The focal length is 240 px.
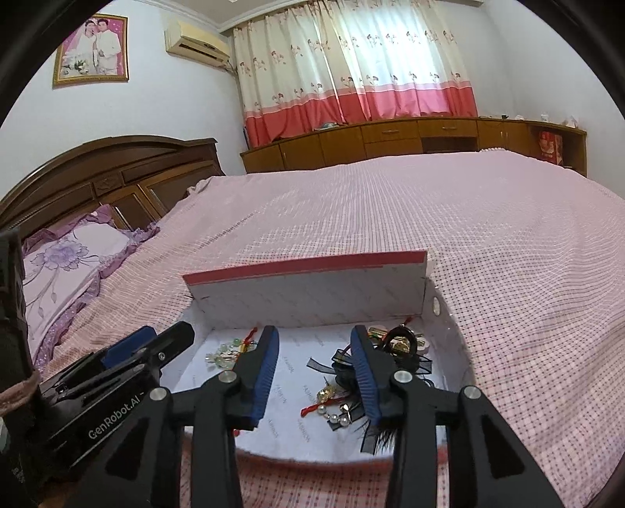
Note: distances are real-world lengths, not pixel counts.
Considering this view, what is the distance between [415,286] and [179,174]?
1.407 metres

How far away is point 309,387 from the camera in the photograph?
204 mm

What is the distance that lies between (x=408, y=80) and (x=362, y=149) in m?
1.112

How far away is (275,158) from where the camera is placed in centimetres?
192.7

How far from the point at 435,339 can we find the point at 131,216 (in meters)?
1.138

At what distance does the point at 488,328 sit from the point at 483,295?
5.3 centimetres

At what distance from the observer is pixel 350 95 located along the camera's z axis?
1.873m

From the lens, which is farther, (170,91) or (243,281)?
(170,91)

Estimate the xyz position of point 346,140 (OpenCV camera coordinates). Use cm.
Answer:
(27.3, -106.3, 176.6)

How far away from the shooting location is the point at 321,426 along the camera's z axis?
0.166 m

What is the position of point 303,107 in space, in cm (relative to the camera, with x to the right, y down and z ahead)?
(-9.8, -160.4, 199.1)

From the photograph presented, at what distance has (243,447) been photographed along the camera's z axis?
0.156 metres

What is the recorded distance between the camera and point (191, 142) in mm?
1333

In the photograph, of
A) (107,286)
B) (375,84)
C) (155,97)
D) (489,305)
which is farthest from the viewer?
(375,84)

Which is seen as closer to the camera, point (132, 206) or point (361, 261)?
point (361, 261)

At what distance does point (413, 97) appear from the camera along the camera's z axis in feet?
5.963

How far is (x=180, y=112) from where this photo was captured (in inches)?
52.85
